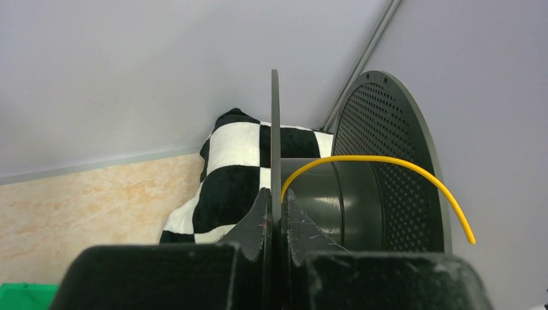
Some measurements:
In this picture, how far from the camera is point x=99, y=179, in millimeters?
Close to 711 millimeters.
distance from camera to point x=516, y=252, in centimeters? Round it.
Around 67 centimeters.
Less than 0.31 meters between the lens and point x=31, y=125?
No
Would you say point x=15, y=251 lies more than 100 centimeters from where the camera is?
No
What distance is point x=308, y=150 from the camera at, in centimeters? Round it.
Roughly 70 centimeters.
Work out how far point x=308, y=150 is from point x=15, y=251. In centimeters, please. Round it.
My estimate is 66 centimeters.
